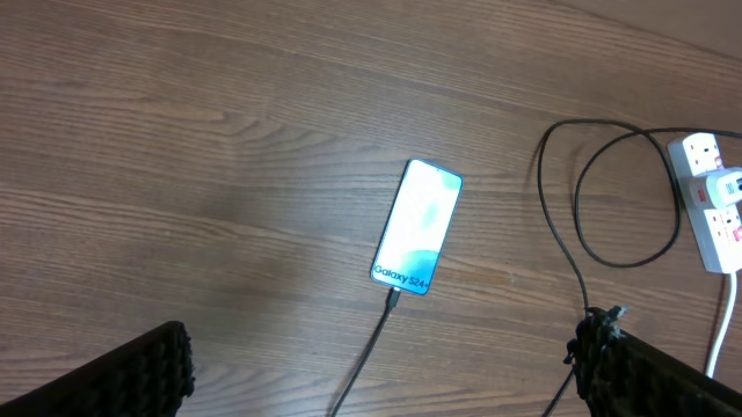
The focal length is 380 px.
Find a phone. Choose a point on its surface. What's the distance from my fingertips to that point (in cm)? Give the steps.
Where the fingertips would meet: pixel (368, 342), depth ≈ 9.5 cm
Phone: pixel (426, 200), depth ≈ 46.8 cm
Ahead = object depth - fingertip depth = 46.8 - 9.5 = 37.3 cm
Right of the fingertips ≈ 6.8 cm
Down from the fingertips ≈ -4.4 cm
Distance = sqrt(ahead^2 + right^2 + down^2) = sqrt(37.3^2 + 6.8^2 + (-4.4)^2) = 38.2 cm
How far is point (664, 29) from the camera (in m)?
0.56
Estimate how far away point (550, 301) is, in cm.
50.6
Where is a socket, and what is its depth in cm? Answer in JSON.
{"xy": [693, 150], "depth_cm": 53.1}
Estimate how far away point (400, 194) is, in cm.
46.2
